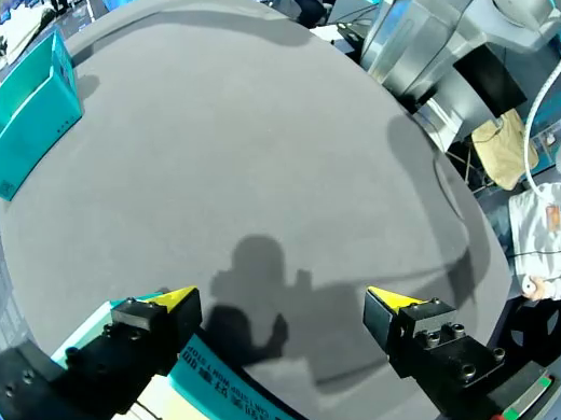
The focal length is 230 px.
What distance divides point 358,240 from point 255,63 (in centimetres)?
41.3

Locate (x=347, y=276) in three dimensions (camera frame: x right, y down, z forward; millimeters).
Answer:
(101, 101, 326)

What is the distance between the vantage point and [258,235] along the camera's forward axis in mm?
323

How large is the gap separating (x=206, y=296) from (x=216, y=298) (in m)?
0.014

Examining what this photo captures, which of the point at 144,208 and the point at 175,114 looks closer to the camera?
the point at 144,208

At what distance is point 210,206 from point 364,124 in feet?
1.070

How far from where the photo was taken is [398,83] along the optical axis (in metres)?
0.681

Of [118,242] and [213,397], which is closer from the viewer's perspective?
[213,397]

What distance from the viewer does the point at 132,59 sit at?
378 millimetres

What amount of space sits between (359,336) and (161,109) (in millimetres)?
519

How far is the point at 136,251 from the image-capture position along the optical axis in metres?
0.286

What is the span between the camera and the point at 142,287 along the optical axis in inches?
10.80

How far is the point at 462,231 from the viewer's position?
38.8cm

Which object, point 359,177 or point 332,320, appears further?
point 359,177

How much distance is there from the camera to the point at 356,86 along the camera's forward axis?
1.447 ft

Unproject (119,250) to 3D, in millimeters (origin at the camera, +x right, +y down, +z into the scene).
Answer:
(-246, 61, 281)

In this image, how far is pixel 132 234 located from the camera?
0.956 ft
